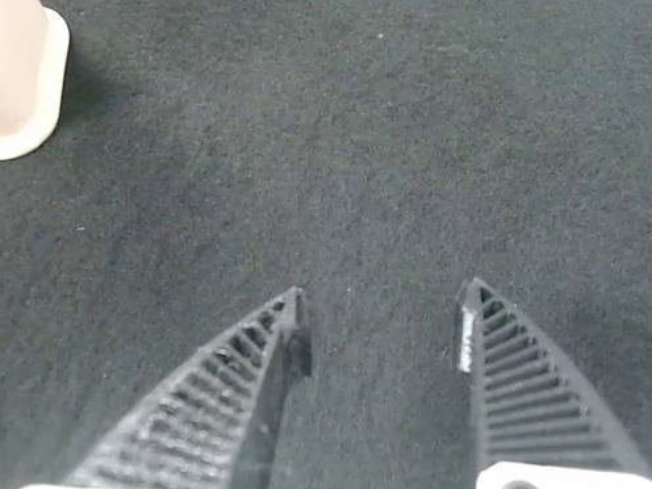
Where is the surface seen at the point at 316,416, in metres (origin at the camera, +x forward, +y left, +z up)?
(0.206, 0.003, -0.058)

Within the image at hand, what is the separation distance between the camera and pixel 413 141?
0.24 m

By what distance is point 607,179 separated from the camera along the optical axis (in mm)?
228

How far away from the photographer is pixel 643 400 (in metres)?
0.20

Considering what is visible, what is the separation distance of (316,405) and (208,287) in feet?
0.19

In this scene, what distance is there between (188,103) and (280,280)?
90 millimetres

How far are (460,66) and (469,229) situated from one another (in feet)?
0.24

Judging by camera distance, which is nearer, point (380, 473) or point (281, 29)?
point (380, 473)

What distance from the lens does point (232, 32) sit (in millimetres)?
267

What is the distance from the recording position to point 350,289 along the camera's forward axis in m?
0.22

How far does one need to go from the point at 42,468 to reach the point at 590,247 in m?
0.21

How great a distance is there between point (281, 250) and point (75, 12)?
0.506 ft

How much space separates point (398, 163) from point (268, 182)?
0.05 metres

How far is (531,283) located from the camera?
8.56 inches

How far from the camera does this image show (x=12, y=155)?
0.815 ft

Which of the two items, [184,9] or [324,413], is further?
[184,9]

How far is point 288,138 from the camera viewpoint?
24.5cm

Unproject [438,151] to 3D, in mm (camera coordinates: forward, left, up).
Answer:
(238, -45, 38)

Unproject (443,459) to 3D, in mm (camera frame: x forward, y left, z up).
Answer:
(199, -39, -71)

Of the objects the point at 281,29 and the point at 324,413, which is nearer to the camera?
the point at 324,413

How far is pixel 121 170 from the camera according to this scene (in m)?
0.25
